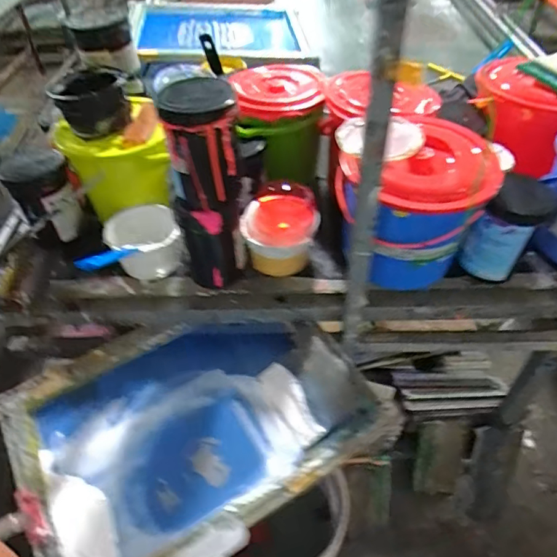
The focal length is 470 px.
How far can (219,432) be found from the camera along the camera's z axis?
77.5cm

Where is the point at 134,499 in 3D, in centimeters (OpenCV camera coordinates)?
(-22.0, 33.7, 71.3)

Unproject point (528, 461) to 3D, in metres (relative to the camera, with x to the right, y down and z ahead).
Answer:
(0.721, 0.528, 1.348)

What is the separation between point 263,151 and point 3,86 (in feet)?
5.776

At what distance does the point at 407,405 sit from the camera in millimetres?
1245

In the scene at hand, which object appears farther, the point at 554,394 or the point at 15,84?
the point at 15,84

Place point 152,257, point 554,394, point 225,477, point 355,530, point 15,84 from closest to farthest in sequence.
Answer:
point 225,477 < point 152,257 < point 355,530 < point 554,394 < point 15,84

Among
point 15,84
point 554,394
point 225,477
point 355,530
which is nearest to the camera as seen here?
point 225,477

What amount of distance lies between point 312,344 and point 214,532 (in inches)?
12.60

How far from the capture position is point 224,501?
69.4cm

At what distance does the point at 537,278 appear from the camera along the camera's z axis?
784 mm

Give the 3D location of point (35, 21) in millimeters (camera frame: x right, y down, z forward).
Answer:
(-1066, -1125, 2049)

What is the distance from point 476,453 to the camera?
1.181 m

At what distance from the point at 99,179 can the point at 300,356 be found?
0.475 m

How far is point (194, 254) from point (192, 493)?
0.389 meters

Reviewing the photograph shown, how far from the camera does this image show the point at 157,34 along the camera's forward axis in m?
1.441

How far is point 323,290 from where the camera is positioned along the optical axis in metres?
0.823

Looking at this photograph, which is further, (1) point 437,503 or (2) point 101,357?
(1) point 437,503

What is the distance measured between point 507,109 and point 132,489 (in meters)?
0.906

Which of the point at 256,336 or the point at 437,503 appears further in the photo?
the point at 437,503

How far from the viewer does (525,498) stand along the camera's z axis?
1.290 m

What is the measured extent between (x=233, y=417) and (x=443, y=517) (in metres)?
0.808

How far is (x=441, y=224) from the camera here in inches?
26.06
